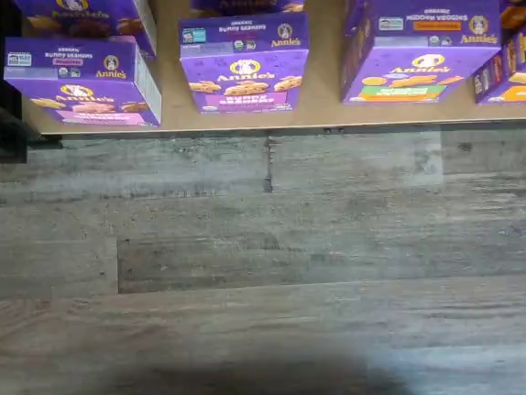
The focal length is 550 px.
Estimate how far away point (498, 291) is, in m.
0.83
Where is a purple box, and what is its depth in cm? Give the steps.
Location: (85, 82)
Edges: (5, 80), (155, 83)
Span in pixels = sqrt((155 - 5)^2 + (83 - 80)^2) = 150 px
Physical span ≈ 17.7 cm
Depth = focal length * physical span / span in pixels = 550 * 17.7 / 150 = 64.9 cm
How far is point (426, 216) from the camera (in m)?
0.84
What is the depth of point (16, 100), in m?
0.78
